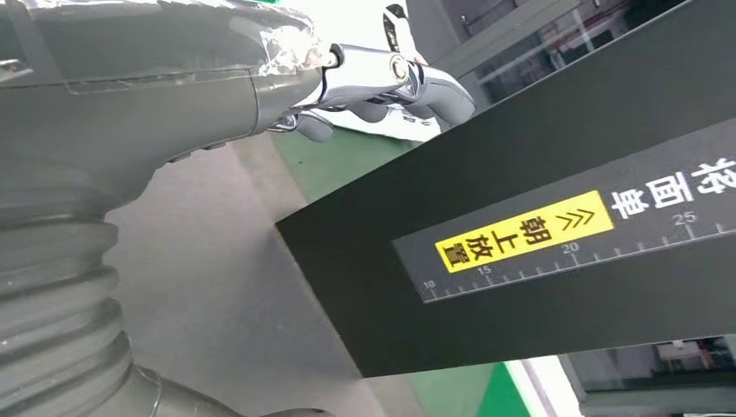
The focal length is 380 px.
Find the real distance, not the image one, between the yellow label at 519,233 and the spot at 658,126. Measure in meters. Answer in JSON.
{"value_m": 0.070}
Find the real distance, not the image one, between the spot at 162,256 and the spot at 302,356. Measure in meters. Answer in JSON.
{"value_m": 0.106}
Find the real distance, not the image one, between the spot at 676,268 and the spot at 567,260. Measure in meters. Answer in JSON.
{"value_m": 0.041}
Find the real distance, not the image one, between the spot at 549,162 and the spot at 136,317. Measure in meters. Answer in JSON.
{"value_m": 0.205}
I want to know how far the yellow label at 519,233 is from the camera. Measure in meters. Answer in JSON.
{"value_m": 0.182}
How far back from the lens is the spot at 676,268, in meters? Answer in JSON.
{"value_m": 0.154}
